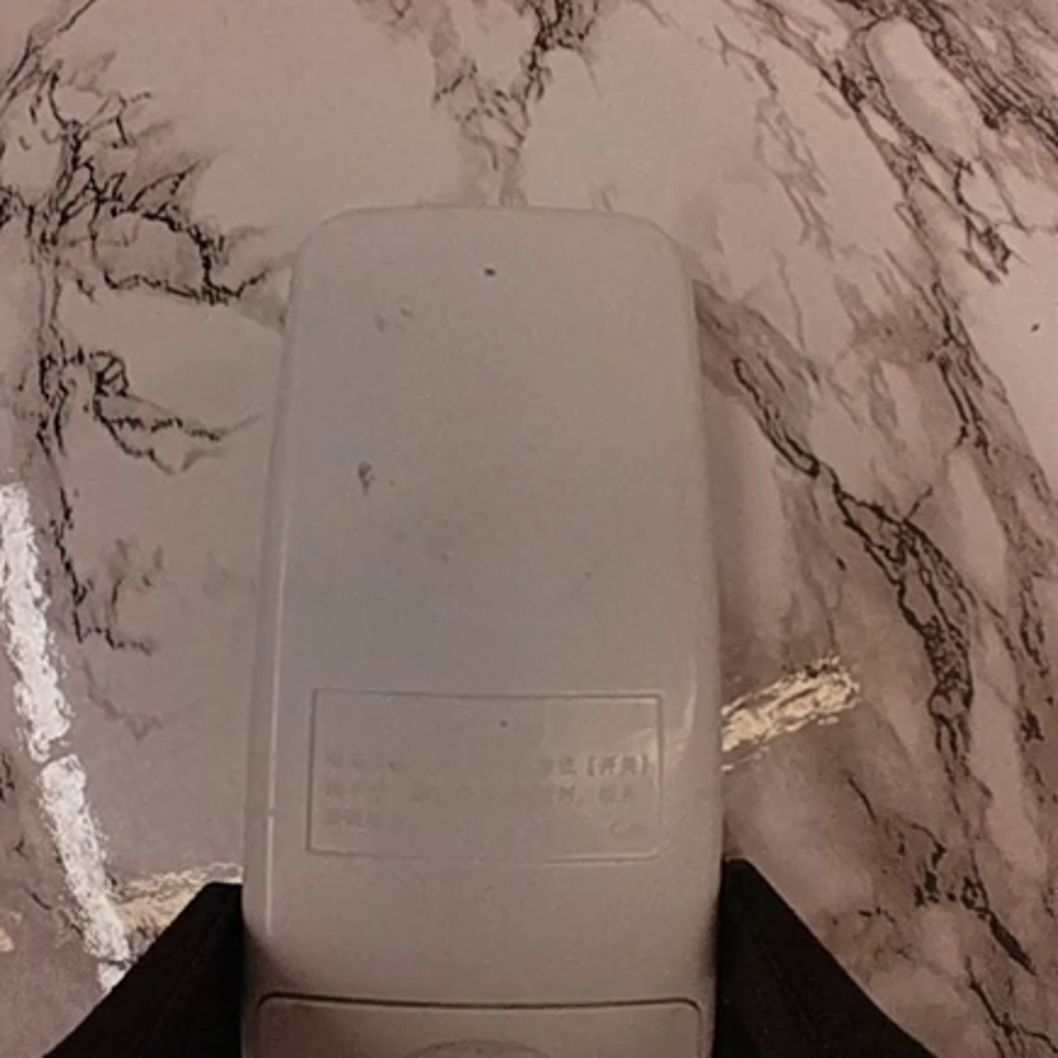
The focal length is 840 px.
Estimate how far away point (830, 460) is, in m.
0.115
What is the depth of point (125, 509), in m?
0.115
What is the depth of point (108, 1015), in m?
0.063
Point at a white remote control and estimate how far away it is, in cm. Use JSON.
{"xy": [487, 808], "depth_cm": 8.4}
